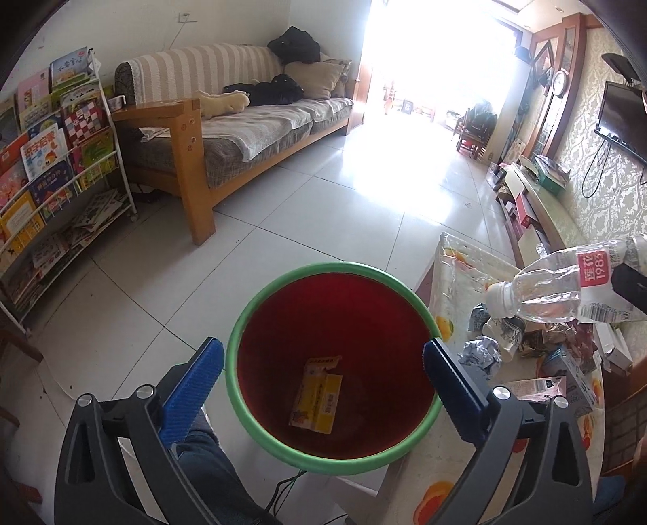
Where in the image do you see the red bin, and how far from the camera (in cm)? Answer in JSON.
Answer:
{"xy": [332, 363], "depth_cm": 36.5}

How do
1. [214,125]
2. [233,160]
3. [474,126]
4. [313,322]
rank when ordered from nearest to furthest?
1. [313,322]
2. [233,160]
3. [214,125]
4. [474,126]

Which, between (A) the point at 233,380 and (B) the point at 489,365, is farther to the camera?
(B) the point at 489,365

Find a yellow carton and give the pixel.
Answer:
[318, 397]

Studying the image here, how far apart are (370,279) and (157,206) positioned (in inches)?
50.65

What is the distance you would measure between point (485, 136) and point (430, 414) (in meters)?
3.468

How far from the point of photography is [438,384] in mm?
87

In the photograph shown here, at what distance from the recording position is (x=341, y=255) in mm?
1018

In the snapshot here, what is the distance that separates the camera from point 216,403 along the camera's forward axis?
577mm

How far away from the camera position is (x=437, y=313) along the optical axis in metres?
0.336

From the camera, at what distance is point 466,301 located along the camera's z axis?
35.2 centimetres

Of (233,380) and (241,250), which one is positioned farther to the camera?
(241,250)

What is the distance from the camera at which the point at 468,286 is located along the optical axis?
37.7 centimetres

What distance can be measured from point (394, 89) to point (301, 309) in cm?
422.2

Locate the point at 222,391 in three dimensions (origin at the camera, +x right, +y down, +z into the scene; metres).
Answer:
(-0.287, 0.336, 0.602)

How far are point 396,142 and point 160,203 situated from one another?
7.276ft

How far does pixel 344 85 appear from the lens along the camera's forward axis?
1.736 m

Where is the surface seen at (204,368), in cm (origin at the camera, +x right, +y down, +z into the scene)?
(-4.9, 4.0, 8.9)

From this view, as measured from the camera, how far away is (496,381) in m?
0.262
